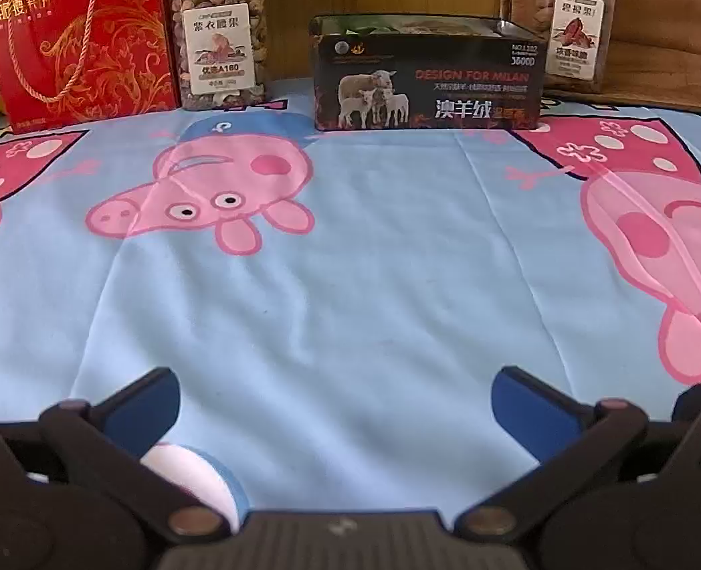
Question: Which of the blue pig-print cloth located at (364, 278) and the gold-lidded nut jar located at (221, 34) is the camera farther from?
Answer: gold-lidded nut jar

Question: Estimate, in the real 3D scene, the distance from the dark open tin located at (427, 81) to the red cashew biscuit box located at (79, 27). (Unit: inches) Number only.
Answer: 12.8

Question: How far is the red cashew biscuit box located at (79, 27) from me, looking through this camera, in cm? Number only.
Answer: 37.2

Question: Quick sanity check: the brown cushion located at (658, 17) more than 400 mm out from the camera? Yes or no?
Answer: yes

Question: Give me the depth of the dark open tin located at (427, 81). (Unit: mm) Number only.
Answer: 369

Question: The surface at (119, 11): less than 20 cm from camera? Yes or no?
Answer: no

